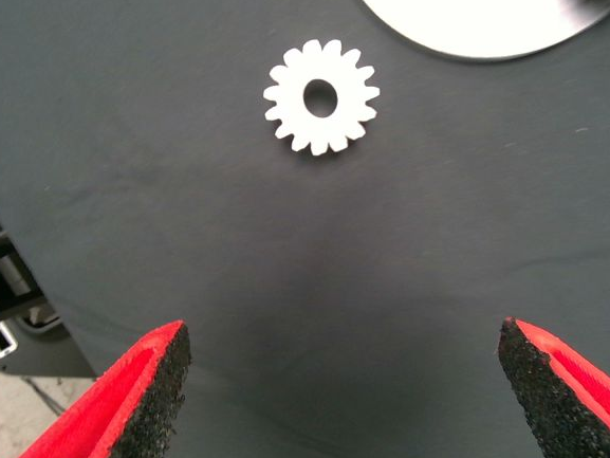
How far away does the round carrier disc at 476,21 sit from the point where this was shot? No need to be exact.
166 millimetres.
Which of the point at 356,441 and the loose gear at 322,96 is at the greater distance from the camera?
The point at 356,441.
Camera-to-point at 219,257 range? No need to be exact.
195 millimetres.
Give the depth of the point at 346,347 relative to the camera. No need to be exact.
198 millimetres.
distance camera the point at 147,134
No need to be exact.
187 millimetres.
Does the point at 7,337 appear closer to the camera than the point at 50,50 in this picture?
No.
